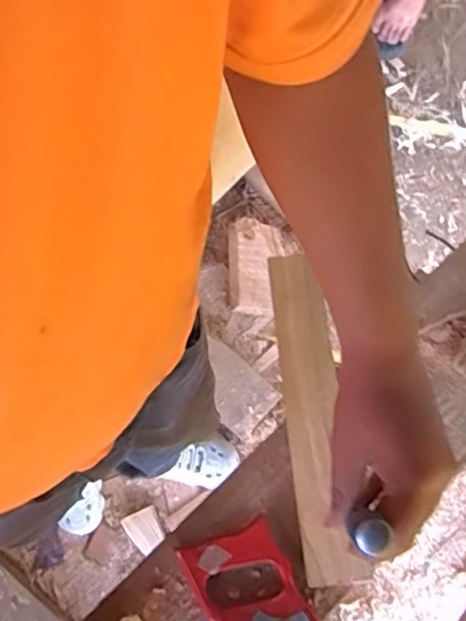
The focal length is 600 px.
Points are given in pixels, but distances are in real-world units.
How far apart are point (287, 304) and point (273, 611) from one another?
0.968 ft

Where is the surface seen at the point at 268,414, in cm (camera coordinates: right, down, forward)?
(7.3, 21.6, 124.3)

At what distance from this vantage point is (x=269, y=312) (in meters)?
1.320

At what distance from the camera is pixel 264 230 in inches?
53.57

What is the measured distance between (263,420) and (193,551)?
696 mm

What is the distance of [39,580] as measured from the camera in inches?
46.89

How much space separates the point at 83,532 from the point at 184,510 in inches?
8.21

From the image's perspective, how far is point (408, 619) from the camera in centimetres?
125.1

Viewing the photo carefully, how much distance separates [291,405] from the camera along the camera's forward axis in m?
0.600

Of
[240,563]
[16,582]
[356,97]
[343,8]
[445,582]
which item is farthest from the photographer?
[445,582]

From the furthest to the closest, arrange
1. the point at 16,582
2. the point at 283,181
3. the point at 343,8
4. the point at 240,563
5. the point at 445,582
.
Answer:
the point at 445,582 > the point at 16,582 > the point at 240,563 > the point at 283,181 > the point at 343,8

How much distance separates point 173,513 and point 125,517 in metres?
0.098

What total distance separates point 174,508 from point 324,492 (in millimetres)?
749

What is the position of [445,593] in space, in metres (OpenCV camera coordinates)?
(0.471, 0.627, 1.318)

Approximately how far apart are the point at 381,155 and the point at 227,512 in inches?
14.56

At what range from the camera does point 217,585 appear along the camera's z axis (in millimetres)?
552

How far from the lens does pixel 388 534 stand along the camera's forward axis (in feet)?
1.129

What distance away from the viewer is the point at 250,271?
1313 millimetres

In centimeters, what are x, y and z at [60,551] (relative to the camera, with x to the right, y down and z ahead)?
(-35.8, 49.9, 123.0)

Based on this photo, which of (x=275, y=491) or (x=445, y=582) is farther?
(x=445, y=582)

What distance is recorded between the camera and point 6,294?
0.768ft

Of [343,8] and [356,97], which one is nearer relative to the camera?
[343,8]

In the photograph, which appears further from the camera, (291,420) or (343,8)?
(291,420)
